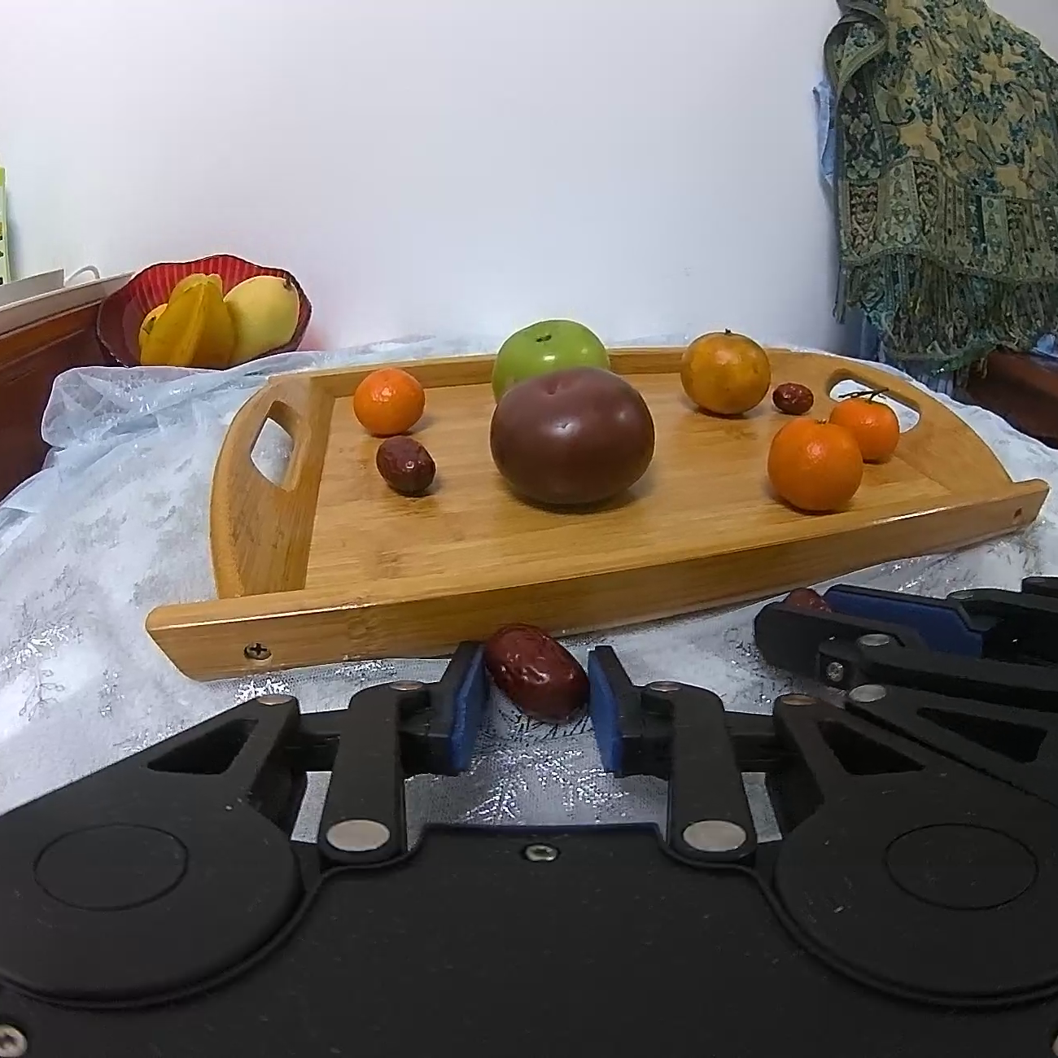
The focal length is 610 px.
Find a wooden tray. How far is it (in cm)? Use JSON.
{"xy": [328, 567], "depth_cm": 20.6}
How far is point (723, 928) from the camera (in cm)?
4.6
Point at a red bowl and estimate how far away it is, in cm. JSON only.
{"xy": [124, 310], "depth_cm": 47.2}
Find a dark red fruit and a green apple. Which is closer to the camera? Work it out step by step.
Dark red fruit: pixel (526, 662), depth ≈ 14.9 cm
Green apple: pixel (544, 347), depth ≈ 28.2 cm
Depths: 14.9 < 28.2
Closer to the camera: dark red fruit
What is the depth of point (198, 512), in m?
0.253
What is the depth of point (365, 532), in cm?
22.7
